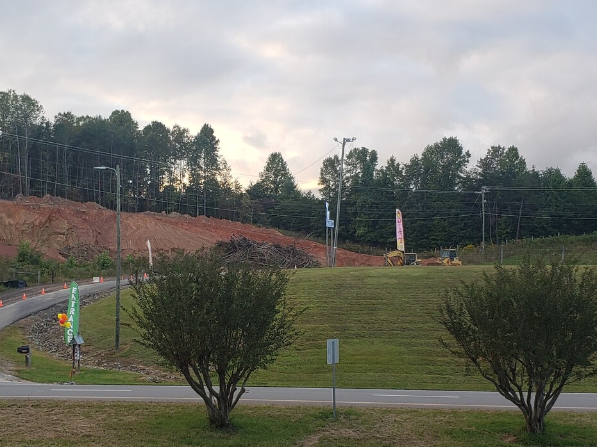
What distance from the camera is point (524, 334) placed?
19378mm

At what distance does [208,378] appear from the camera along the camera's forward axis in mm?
19530

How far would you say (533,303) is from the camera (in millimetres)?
19494

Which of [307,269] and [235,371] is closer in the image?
[235,371]

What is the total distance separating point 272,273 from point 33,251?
59997mm

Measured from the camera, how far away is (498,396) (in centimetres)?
2594

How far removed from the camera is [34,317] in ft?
147

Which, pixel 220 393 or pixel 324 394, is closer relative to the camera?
pixel 220 393

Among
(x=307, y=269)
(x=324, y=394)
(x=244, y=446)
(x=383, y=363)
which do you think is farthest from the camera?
(x=307, y=269)

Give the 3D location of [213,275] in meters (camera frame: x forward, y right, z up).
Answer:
(19.83, -2.29, -1.39)

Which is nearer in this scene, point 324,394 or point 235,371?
point 235,371

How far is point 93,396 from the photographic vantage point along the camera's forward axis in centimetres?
2293

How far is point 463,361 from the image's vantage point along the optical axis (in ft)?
110

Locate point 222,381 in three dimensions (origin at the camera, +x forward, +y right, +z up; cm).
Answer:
(1953, -204, -420)

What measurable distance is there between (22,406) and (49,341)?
20248 mm

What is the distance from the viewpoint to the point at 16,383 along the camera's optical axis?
27.0m

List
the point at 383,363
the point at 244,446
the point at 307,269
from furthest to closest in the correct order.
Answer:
the point at 307,269, the point at 383,363, the point at 244,446

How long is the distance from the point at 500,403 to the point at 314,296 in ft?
66.4

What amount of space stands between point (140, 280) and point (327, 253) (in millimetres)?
54387

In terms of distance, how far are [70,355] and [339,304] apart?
1467cm

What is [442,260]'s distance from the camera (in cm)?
6759

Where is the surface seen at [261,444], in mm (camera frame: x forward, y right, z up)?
(18288, -938, -5478)

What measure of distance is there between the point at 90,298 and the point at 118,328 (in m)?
17.2
